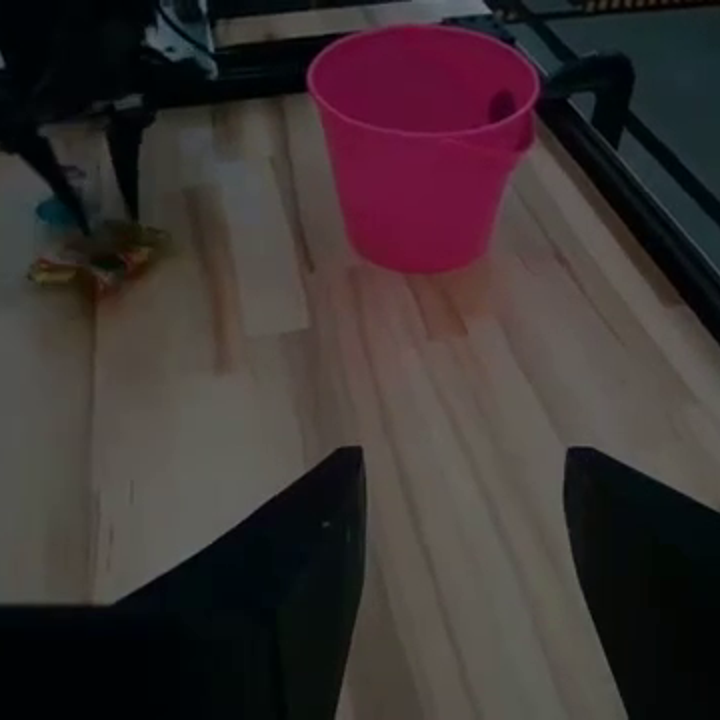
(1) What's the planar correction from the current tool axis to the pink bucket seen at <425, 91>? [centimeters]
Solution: 0.1 centimeters to the left / 7.6 centimeters up
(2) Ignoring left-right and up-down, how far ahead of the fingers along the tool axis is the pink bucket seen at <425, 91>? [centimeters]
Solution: ~41.6 centimeters
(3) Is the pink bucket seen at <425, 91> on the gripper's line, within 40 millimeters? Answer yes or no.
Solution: No
